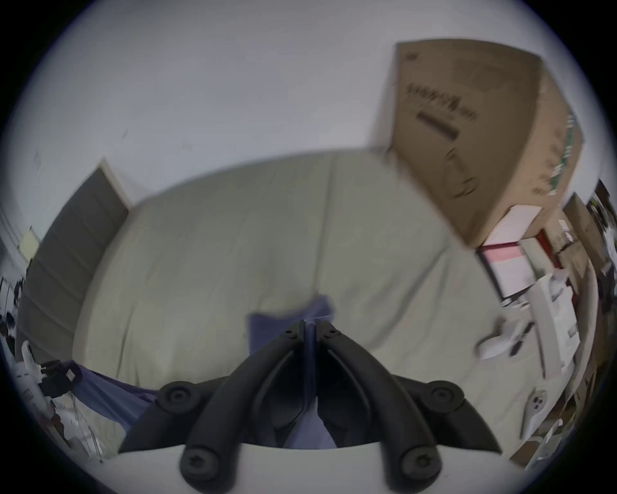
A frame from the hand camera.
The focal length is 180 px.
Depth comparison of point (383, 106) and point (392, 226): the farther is point (383, 106).
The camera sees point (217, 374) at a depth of 256 mm.
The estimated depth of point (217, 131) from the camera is 615 mm.
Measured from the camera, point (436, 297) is 297 mm away.
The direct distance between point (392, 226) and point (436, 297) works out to 200 mm.
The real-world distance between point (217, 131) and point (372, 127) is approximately 670 mm.
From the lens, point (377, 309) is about 305 mm away.
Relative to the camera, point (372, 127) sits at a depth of 654 mm.
